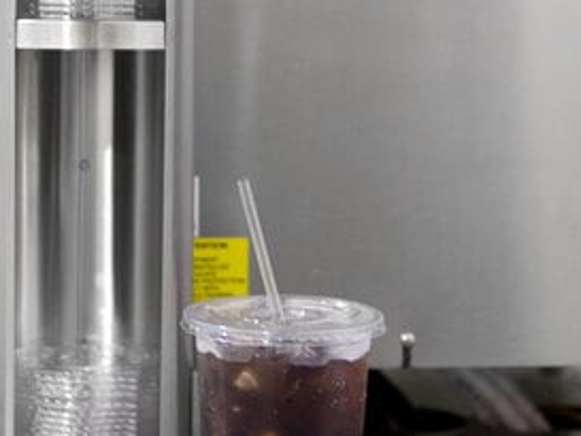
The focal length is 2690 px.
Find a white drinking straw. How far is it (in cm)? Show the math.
Location: (260, 249)
Edge pixels: (243, 177), (279, 320)
Size in the image = √((279 − 243)² + (320 − 177)²) = 147 px
Real size ≈ 7.8 cm
Depth = focal length × real size / size in the image = 2690 × 7.8 / 147 = 142.7 cm
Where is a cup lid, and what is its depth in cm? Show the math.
Location: (284, 332)
Edge pixels: (181, 320), (382, 322)
Size in the image = √((382 − 181)² + (322 − 320)²) = 201 px
Real size ≈ 10.2 cm
Depth = focal length × real size / size in the image = 2690 × 10.2 / 201 = 136.5 cm
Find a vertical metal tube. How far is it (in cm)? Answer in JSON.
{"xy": [86, 35], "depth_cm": 143.5}
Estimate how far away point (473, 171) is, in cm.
160.0
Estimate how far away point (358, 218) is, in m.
1.592
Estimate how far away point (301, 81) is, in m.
1.583
